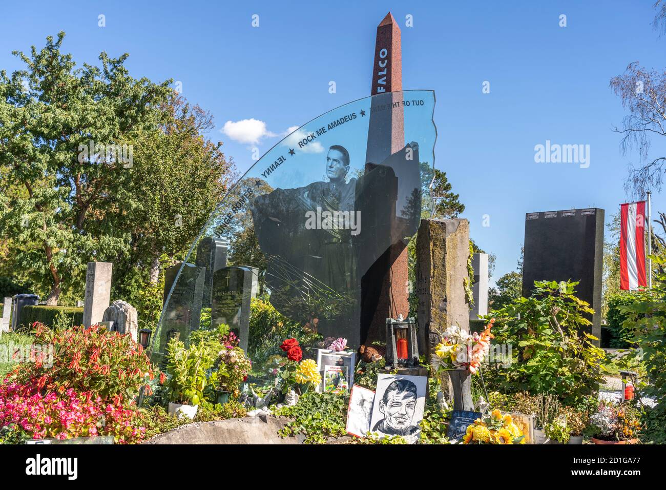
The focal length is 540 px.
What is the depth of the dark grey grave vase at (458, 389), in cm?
507.4
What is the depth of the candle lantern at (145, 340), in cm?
1028.1
